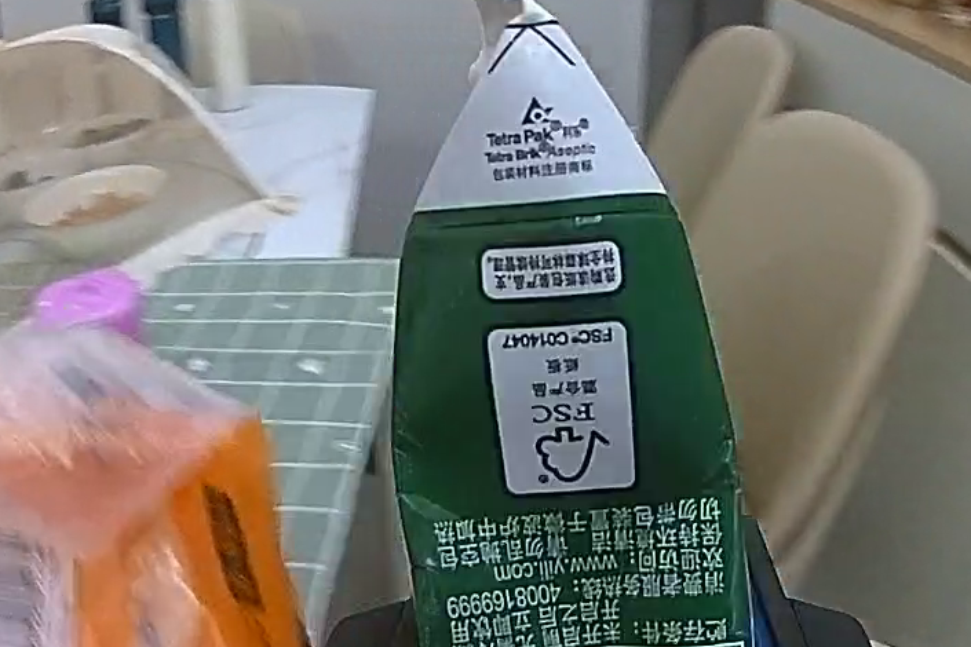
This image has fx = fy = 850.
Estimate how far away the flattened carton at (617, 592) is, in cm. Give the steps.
Physical size ≈ 3.5 cm
Edges: (416, 614), (749, 579)
Size in pixels = √((749 - 416)² + (614 - 579)²) = 335 px
Distance = focal length · physical size / size in pixels = 850 · 3.5 / 335 = 8.9 cm
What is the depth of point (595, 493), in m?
0.09
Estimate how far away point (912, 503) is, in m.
1.02
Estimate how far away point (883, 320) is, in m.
0.73
